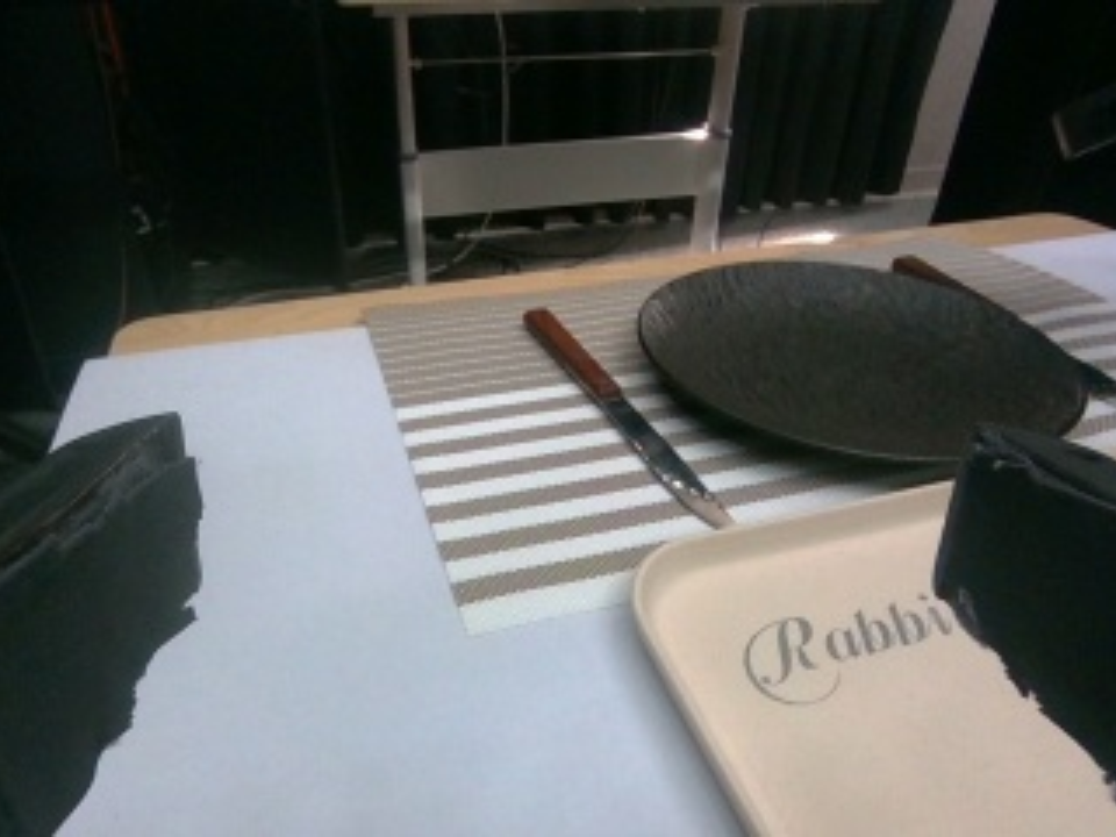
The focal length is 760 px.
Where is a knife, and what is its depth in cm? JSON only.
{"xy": [619, 409], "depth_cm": 36.3}
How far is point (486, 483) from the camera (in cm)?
32.6
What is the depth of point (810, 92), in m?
2.30
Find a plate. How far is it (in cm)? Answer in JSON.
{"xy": [856, 357], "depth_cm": 39.6}
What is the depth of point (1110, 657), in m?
0.07
